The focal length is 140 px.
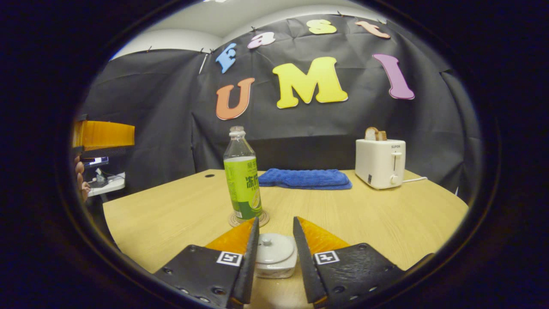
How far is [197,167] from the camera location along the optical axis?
3.111 ft

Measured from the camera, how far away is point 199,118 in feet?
2.956

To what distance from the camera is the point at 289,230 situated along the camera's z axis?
21.4 cm

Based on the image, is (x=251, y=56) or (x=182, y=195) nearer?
(x=182, y=195)

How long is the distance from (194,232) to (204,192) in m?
0.251

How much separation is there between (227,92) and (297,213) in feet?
2.989

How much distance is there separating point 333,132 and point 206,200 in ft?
1.837

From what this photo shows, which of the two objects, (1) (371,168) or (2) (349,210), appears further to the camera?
(1) (371,168)

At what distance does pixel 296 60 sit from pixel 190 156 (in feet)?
3.460

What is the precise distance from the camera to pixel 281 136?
657mm

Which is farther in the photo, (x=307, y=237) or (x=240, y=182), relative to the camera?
(x=240, y=182)

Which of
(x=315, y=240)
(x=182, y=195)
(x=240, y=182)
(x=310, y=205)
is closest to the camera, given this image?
(x=315, y=240)

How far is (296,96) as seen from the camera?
612 mm

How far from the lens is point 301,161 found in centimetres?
63.5

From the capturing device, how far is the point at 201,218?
25.5 centimetres

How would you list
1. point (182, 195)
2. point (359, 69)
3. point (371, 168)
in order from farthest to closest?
point (359, 69) > point (182, 195) > point (371, 168)

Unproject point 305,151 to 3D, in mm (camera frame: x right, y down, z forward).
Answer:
(137, -32, 617)

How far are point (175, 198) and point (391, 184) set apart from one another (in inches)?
26.77

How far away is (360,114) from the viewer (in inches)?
19.02

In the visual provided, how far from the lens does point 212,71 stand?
912 mm

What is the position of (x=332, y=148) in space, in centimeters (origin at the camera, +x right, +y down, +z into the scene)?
(24.6, -4.4, 56.5)

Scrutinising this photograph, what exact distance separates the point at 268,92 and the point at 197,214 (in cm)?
70.5

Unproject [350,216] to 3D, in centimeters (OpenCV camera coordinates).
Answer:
(15.1, 13.6, 22.6)
